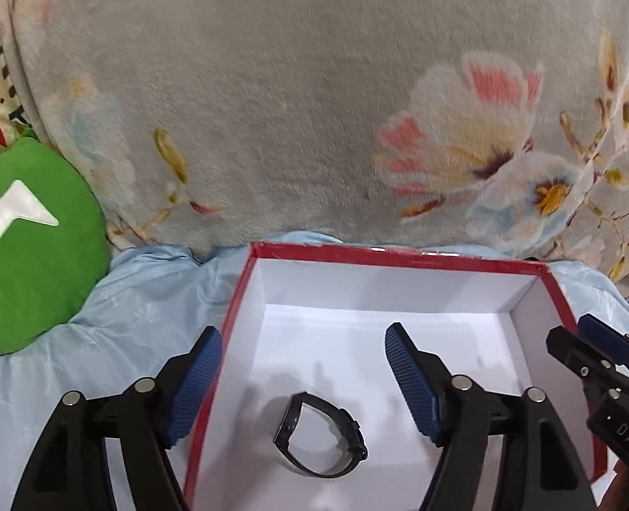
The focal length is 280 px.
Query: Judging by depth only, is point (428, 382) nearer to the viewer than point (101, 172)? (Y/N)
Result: Y.
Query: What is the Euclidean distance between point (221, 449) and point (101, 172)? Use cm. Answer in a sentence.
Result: distance from point (221, 449) to point (101, 172) is roughly 34.9 centimetres
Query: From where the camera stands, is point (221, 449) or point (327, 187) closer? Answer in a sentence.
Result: Between point (327, 187) and point (221, 449), the nearer to the camera turns out to be point (221, 449).
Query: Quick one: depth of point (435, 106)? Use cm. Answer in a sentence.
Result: The distance from the camera to point (435, 106) is 21.6 centimetres.
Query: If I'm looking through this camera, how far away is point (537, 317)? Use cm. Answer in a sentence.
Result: Seen from the camera, point (537, 317) lies at a depth of 24.5 centimetres.
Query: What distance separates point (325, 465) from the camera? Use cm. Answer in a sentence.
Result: The estimated depth of point (325, 465) from the camera is 18.4 centimetres.
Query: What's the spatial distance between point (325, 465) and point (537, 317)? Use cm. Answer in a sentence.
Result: The real-world distance between point (325, 465) and point (537, 317) is approximately 27.6 centimetres.
